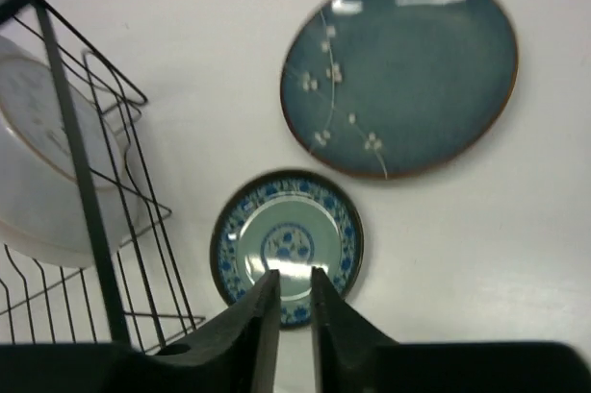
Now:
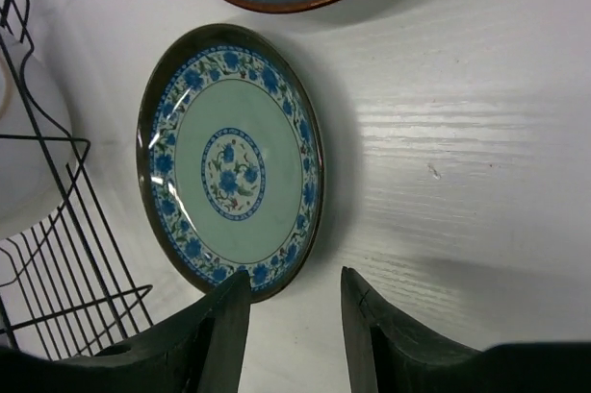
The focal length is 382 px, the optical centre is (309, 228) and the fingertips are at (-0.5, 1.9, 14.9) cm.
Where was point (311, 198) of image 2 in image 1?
[347, 267]
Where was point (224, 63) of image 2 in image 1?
[298, 188]
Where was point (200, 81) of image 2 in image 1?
[276, 194]
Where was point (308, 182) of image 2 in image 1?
[345, 258]
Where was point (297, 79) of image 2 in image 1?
[353, 206]
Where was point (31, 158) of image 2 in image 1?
[113, 203]
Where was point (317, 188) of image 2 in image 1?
[353, 262]
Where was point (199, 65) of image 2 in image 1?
[280, 185]
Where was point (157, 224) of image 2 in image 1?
[216, 274]
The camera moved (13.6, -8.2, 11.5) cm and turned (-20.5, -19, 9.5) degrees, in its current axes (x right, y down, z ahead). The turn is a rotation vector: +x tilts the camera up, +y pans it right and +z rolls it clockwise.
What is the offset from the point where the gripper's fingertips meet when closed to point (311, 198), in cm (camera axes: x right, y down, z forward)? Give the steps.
Same point in image 1: (347, 267)
Lens distortion: small
Corrected for the turn = (347, 267) rotated by (20.5, 19, -9.5) degrees = (484, 105)
Shift in x = 484 − 311 = 173 px
Pixels from centre = 484 − 309 = 175 px
Depth = (focal length × move right − pixels from centre × move ahead) ÷ shift = (382 × 13.6 − 175 × 11.5) ÷ 173 = (5195.2 − 2012.5) ÷ 173 = 3182.7 ÷ 173 = 18.4 cm
Right of the camera = (x − centre x) × depth ÷ focal length = (311 − 309) × 18.4 ÷ 382 = 0.1 cm
Down from the camera = (y − centre y) × depth ÷ focal length = (198 − 228) × 18.4 ÷ 382 = -1.4 cm
From the fingertips = (right, down, depth) − fingertips = (0.1, -1.4, 18.4) − (-0.5, 1.9, 14.9) = (0.6, -3.3, 3.5) cm
Between the fingers? no
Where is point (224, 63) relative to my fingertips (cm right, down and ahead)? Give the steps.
Same point in image 1: (298, 188)
Lens distortion: small
Corrected for the turn = (298, 188) rotated by (20.5, 19, -9.5) degrees = (415, 23)
Shift in x = 415 − 224 = 191 px
Pixels from centre = 415 − 309 = 106 px
Depth = (focal length × move right − pixels from centre × move ahead) ÷ shift = (382 × 13.6 − 106 × 11.5) ÷ 191 = (5195.2 − 1219) ÷ 191 = 3976.2 ÷ 191 = 20.8 cm
Right of the camera = (x − centre x) × depth ÷ focal length = (224 − 309) × 20.8 ÷ 382 = -4.6 cm
Down from the camera = (y − centre y) × depth ÷ focal length = (63 − 228) × 20.8 ÷ 382 = -9.0 cm
From the fingertips = (right, down, depth) − fingertips = (-4.6, -9.0, 20.8) − (-0.5, 1.9, 14.9) = (-4.1, -10.9, 5.9) cm
Between the fingers? no
